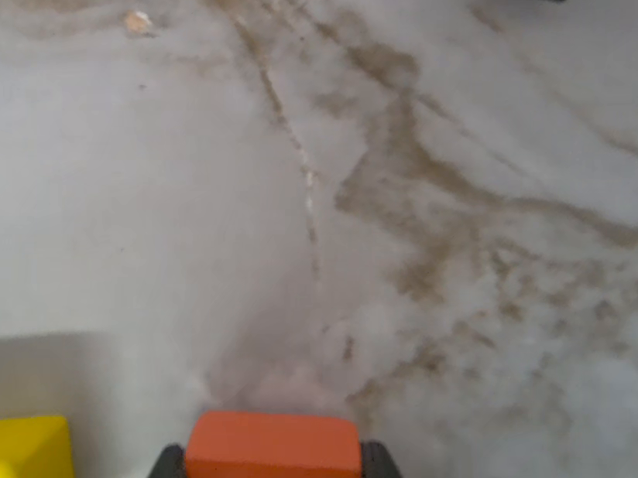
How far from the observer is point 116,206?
101 millimetres

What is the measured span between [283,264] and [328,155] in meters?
0.02

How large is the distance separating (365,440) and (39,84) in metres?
0.09

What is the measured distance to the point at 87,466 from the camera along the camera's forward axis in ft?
0.35

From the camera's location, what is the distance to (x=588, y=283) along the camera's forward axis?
104 mm

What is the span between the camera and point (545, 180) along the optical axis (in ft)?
0.33

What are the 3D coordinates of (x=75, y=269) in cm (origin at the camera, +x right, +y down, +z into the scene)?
(-4.9, 0.5, 10.3)

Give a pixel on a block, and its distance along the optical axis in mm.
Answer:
[269,451], 86 mm

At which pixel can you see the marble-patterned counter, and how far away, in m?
[103,117], 0.099 m

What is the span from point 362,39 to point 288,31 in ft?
0.05

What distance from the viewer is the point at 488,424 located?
4.19 inches

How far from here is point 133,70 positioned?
0.10 meters

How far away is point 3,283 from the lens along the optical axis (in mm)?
103

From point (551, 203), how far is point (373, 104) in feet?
0.12

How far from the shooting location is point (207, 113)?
0.327ft

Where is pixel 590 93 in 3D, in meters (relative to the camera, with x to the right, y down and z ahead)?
(0.050, -0.026, 0.100)
